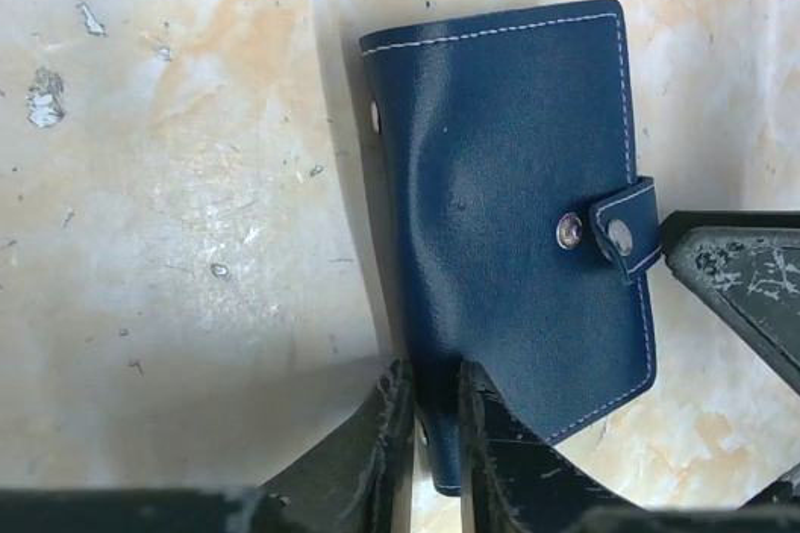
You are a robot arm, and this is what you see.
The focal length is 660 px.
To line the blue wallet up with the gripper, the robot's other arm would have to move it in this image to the left.
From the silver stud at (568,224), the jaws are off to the left as seen in the photo.
